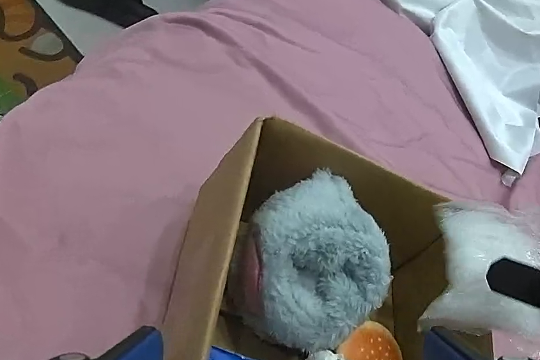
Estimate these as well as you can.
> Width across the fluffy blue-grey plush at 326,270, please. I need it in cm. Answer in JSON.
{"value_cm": 7.2}
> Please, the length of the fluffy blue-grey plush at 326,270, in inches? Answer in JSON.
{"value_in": 4.0}
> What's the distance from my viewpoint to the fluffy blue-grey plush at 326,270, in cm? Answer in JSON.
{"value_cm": 25.5}
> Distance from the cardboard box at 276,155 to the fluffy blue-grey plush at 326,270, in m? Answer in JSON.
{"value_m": 0.076}
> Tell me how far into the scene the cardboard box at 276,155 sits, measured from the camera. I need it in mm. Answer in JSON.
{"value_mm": 282}
